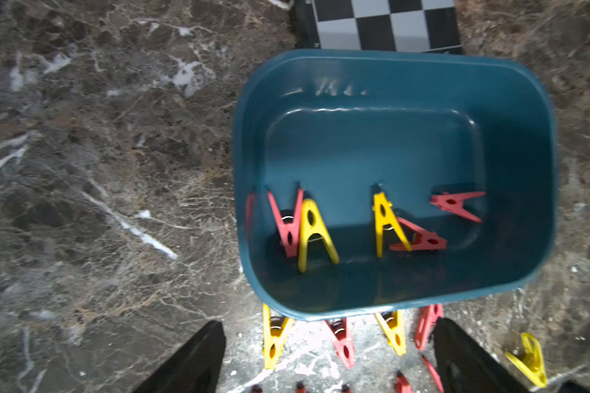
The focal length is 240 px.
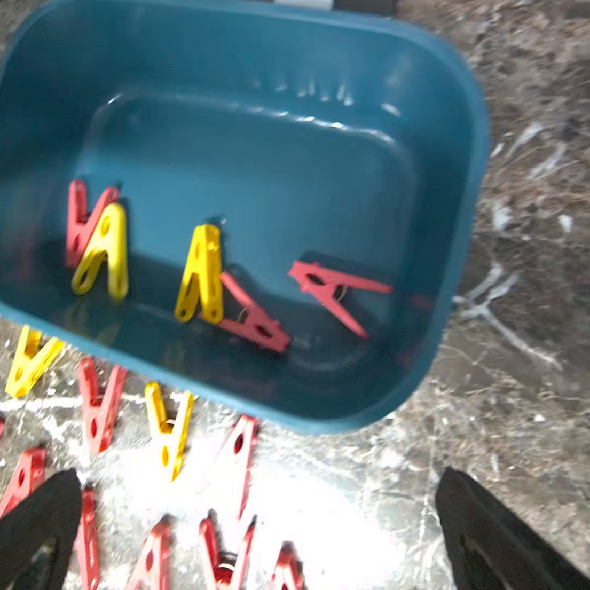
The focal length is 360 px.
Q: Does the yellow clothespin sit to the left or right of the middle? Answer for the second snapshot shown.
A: left
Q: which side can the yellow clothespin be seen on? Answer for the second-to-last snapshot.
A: right
